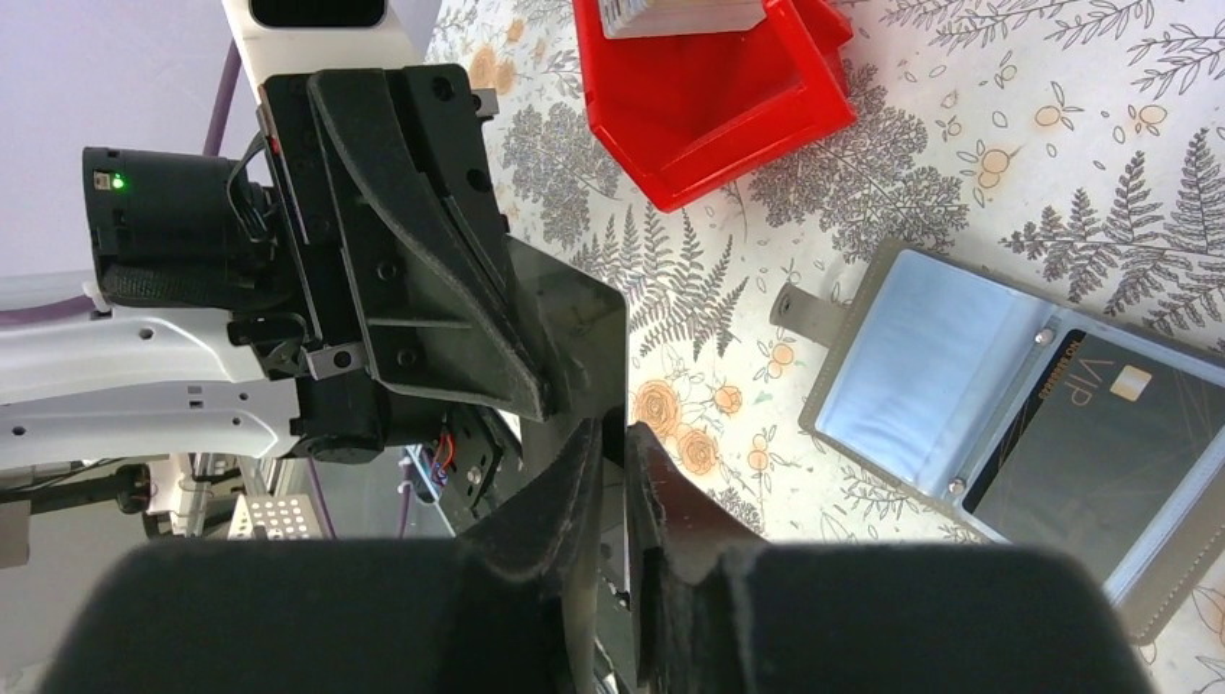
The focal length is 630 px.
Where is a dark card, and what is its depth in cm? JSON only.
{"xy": [1120, 418], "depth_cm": 22.4}
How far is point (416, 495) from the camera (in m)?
0.629
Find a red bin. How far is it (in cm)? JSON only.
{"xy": [708, 101], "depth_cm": 37.6}
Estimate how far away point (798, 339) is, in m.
0.334
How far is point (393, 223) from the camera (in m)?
0.178
